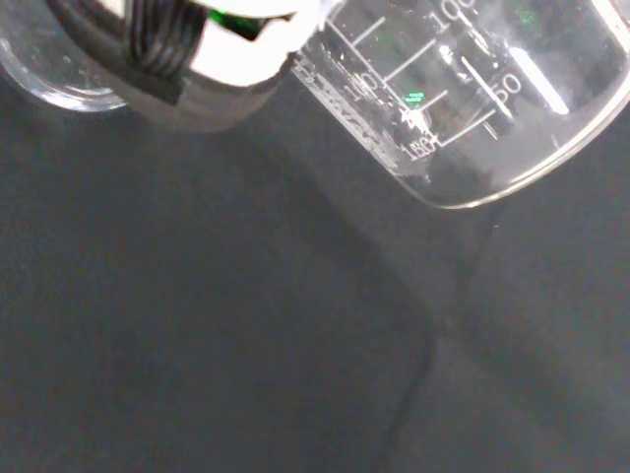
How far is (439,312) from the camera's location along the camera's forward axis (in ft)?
1.113

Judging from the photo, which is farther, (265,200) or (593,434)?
(593,434)

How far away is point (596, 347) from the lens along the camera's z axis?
425 mm

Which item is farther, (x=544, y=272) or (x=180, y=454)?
(x=544, y=272)

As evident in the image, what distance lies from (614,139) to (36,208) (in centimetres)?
41.1

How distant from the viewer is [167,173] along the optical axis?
0.252 meters

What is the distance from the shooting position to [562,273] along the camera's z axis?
1.343 ft

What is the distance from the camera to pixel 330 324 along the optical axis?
11.61 inches

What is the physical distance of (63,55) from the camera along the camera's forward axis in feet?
0.708

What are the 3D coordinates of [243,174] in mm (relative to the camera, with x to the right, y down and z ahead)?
(-34, -28, 272)

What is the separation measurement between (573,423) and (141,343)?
30.1 centimetres

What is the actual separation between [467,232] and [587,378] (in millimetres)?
151

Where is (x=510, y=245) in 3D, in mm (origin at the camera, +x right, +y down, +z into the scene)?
(121, 5, 379)

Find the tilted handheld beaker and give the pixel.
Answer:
(463, 99)

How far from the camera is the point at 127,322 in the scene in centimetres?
23.8

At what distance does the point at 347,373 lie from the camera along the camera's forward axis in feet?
0.980

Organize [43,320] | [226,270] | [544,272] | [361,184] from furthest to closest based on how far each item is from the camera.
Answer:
[544,272]
[361,184]
[226,270]
[43,320]

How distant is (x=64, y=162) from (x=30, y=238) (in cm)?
3.2
